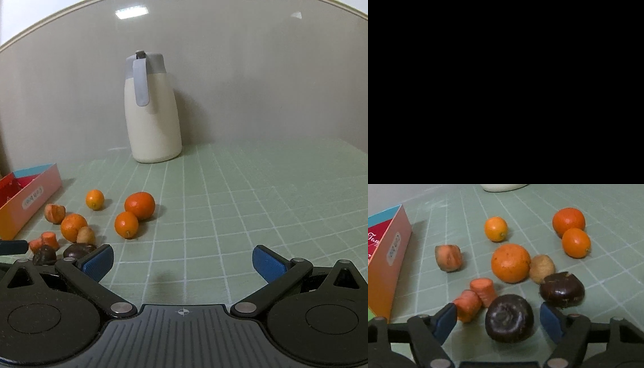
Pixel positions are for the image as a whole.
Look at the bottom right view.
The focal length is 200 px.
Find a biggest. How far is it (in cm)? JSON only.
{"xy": [510, 262], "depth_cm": 18.3}
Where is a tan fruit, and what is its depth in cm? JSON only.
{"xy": [541, 267], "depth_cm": 17.8}
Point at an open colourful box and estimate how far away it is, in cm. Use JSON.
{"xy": [379, 276], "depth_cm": 18.7}
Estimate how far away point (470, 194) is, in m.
0.462
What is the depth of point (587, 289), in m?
0.172
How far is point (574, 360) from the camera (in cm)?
6.0
